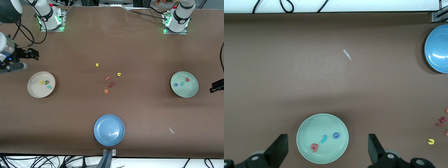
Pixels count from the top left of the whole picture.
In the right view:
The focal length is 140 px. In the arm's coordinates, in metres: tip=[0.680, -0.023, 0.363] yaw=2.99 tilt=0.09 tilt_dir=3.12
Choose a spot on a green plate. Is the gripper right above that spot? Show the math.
Green plate: pixel (312, 126)
Spot straight below the gripper: (326, 94)
Gap right in the image: about -0.058 m
Gap up in the image: about -0.122 m
Image right, in the arm's axes = (cos(yaw), sin(yaw)) = (cos(2.99), sin(2.99)) = (-0.989, 0.151)
Image up, in the arm's axes = (-sin(yaw), cos(yaw)) = (-0.151, -0.989)
Move = gap right * image right + gap up * image up = -0.058 * (-0.989, 0.151) + (-0.122) * (-0.151, -0.989) = (0.076, 0.112) m
New position = tip + move = (0.680, -0.023) + (0.076, 0.112) = (0.756, 0.089) m
Length of the move = sqrt(0.076^2 + 0.112^2) = 0.135 m
Lined up (within 0.02 m)? 0.135 >= 0.02, so no
